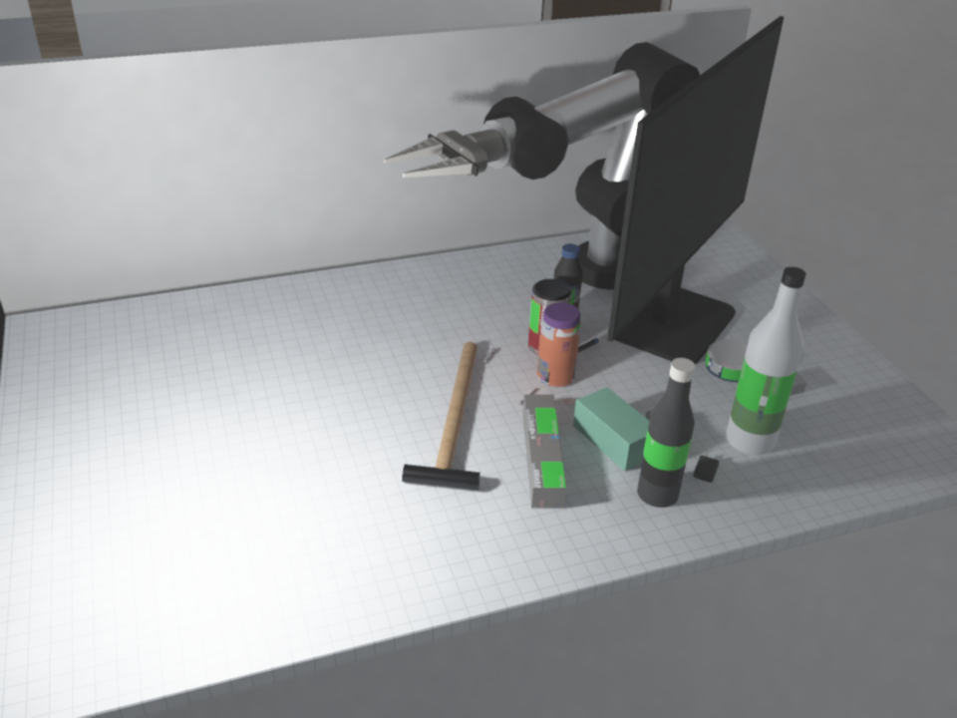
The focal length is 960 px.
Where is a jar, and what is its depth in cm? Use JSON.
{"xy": [558, 344], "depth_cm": 152.5}
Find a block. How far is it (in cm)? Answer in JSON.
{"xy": [612, 427], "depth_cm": 142.3}
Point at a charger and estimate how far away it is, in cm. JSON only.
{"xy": [706, 468], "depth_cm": 141.0}
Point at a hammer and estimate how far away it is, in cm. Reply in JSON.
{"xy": [450, 436], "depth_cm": 143.8}
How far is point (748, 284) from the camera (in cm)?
186.0
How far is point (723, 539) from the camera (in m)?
1.322
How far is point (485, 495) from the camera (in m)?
1.377
